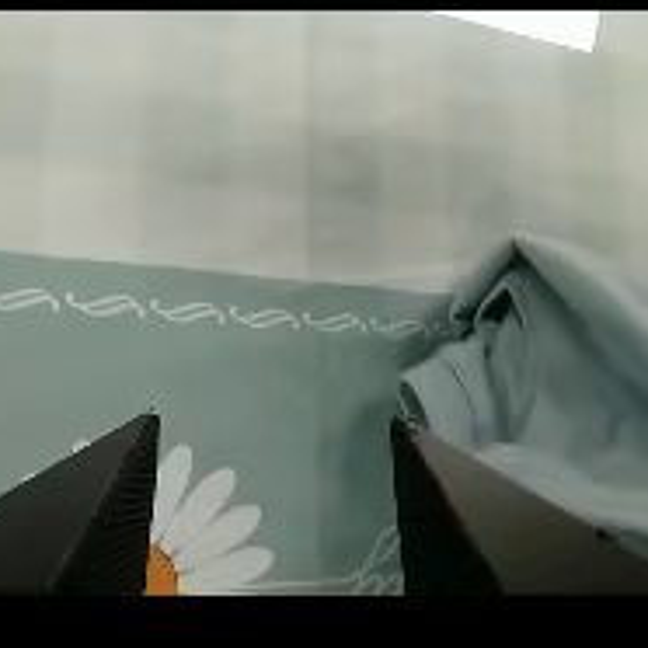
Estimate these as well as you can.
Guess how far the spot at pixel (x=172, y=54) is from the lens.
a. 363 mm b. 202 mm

a.

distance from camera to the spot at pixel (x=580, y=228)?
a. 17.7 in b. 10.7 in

a.

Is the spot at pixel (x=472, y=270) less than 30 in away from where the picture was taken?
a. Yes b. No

a.

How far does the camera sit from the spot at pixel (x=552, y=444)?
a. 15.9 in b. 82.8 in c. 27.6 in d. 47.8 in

a.

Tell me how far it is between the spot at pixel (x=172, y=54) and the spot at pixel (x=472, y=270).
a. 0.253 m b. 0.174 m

b.

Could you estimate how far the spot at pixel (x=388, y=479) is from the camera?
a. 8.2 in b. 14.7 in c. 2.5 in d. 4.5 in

b.

